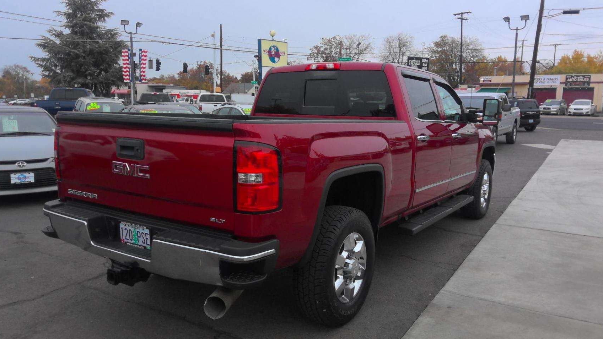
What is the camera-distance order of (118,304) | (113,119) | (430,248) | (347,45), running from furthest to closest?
(347,45), (430,248), (118,304), (113,119)

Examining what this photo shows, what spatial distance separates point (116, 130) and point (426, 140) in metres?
2.74

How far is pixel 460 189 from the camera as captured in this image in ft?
19.0

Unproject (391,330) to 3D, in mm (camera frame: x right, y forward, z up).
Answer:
(667, 3490, -1190)

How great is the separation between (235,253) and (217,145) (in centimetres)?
63

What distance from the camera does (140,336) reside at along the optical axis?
3.35m

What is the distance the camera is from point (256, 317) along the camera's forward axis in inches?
145

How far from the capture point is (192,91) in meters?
44.9

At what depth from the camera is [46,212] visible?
3588mm

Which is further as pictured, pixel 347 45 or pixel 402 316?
pixel 347 45

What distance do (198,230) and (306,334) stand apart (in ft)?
3.86

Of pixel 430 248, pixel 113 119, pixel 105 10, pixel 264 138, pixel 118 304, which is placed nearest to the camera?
pixel 264 138

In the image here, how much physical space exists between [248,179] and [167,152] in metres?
0.60

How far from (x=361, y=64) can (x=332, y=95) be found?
409 mm

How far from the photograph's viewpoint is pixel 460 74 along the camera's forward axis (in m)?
56.4

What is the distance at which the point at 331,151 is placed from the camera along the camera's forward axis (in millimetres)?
3154

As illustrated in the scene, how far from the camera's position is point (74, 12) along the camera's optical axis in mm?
44450

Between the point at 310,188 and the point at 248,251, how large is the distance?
1.96 ft

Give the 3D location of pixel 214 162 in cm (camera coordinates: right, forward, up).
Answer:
(-51, 274, 4)

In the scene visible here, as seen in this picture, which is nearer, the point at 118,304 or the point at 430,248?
the point at 118,304

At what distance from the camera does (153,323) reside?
355 cm

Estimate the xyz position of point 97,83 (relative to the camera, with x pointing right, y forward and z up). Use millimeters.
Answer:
(-19635, 45280, 8259)

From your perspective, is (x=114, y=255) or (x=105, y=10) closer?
(x=114, y=255)
